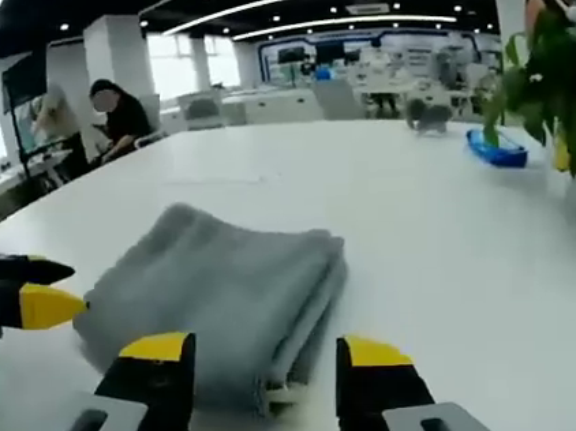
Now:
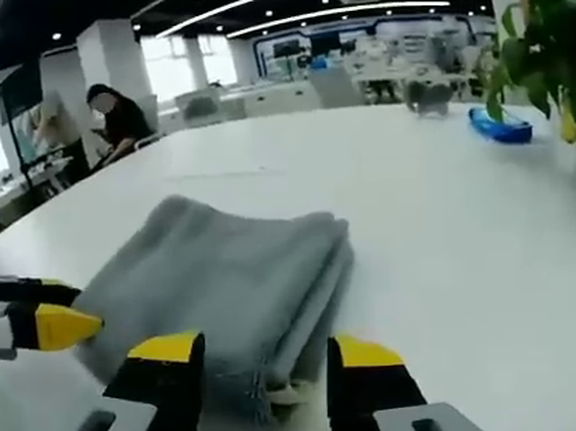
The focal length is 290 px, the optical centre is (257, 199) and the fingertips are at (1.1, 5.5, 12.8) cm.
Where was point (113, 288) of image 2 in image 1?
[123, 291]
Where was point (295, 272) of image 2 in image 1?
[293, 284]
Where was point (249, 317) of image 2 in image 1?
[250, 323]
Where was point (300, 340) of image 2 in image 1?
[297, 345]
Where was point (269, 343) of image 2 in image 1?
[268, 347]
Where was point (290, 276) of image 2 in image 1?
[288, 288]
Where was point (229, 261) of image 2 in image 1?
[233, 270]
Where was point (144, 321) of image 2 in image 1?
[152, 324]
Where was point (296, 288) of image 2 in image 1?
[294, 299]
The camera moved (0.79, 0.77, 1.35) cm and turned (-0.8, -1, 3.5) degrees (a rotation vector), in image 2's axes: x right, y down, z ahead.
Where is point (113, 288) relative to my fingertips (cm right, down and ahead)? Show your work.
Same point in image 1: (123, 291)
Lens distortion: too large to triangulate
Estimated depth ≈ 18.4 cm
Right of the camera ≈ -10.4 cm
Down from the camera ≈ 6.4 cm
From the fingertips = (right, down, depth) - fingertips = (-10.4, 6.4, 18.4) - (1.1, 5.5, 12.8) = (-11.5, 0.9, 5.6) cm
Between the fingers? no
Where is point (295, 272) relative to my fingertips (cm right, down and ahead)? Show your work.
Same point in image 1: (293, 284)
Lens distortion: small
Without the rotation = (293, 284) rotated by (0.8, 1, -3.5) degrees = (303, 277)
Disparity in x = 303 - 295 = 8 px, too small to triangulate
Estimated depth ≈ 17.1 cm
Right of the camera = (x - centre x) * depth / focal length = (295 - 257) * 17.1 / 290 = 2.2 cm
Down from the camera = (y - centre y) * depth / focal length = (272 - 199) * 17.1 / 290 = 4.3 cm
From the fingertips = (right, down, depth) - fingertips = (2.2, 4.3, 17.1) - (1.1, 5.5, 12.8) = (1.1, -1.2, 4.3) cm
Between the fingers? no
